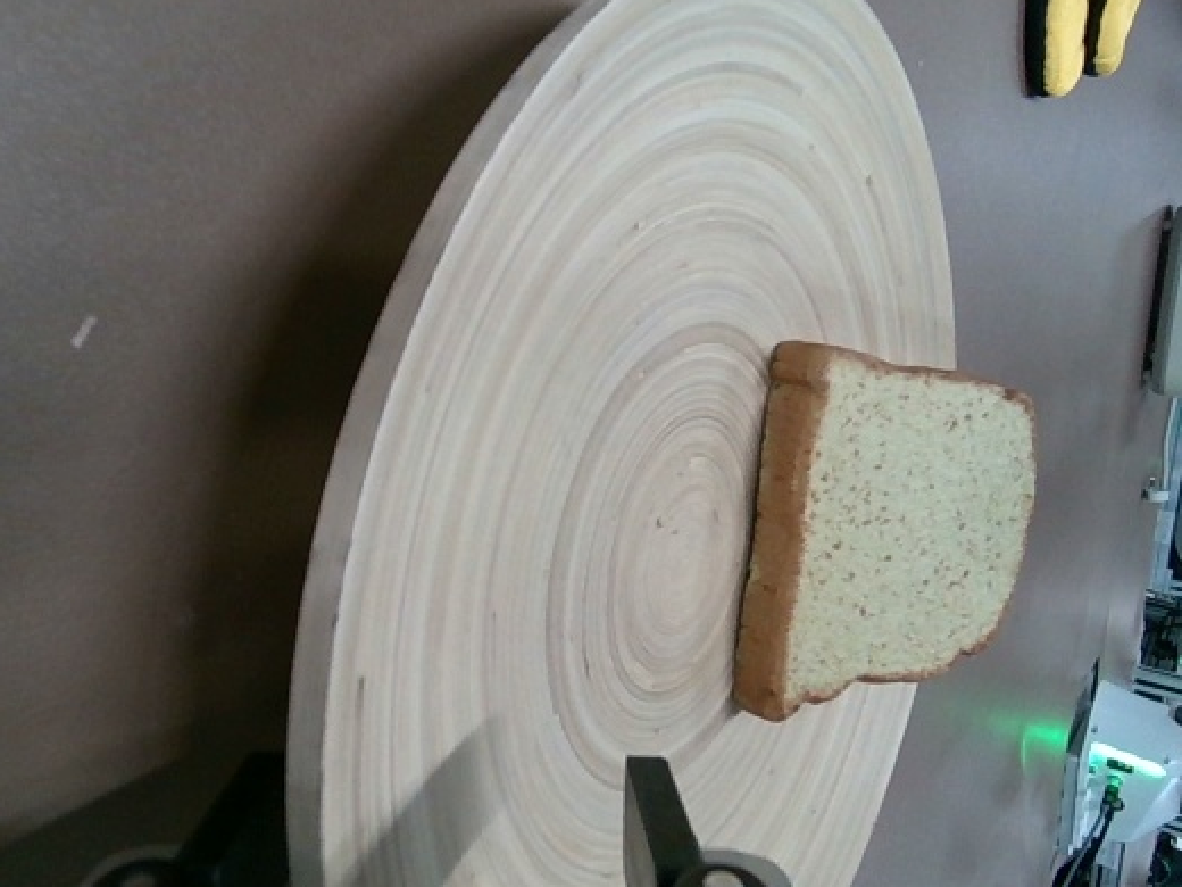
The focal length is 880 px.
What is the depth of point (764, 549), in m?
0.27
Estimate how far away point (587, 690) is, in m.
0.22
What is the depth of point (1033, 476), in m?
0.33
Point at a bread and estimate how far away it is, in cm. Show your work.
Location: (894, 499)
Edges: (872, 681), (909, 369)
Apparent span = √((909 − 872)² + (681 − 369)²) = 314 px
Real span ≈ 10.4 cm
Distance from the camera = focal length × real span / apparent span = 880 × 10.4 / 314 = 29.1 cm
